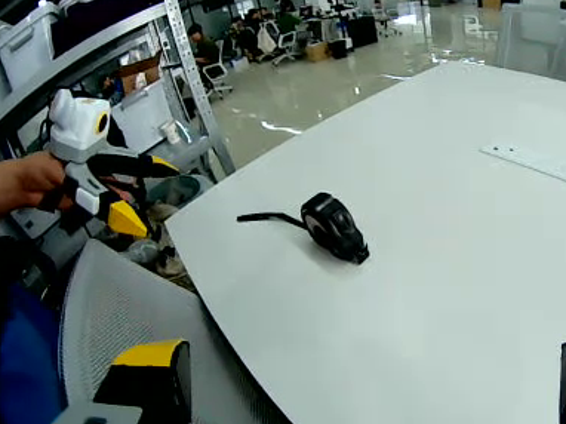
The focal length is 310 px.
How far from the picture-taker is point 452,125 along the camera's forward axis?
24.91 inches

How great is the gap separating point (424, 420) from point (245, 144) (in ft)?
9.529

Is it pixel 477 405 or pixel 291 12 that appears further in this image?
pixel 291 12

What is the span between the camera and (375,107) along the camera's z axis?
824 millimetres

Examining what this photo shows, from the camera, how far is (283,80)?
424.3cm

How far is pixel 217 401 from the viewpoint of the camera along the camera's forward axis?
310mm

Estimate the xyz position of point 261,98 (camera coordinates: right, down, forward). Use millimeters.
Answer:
(-329, -1455, 3929)

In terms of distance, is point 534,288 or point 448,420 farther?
point 534,288

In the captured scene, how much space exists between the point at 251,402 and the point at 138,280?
0.718 feet

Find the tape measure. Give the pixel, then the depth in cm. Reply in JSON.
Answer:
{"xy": [332, 227], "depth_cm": 42.3}

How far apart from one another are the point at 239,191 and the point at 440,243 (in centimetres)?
44.3

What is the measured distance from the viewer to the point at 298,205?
0.589 meters

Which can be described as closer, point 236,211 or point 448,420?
point 448,420

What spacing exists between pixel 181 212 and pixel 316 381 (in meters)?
0.518

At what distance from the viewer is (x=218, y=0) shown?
5546mm

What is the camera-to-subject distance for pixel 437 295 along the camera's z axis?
0.348m

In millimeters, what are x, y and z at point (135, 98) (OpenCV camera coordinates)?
(-661, -460, 1190)

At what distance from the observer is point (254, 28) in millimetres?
5186
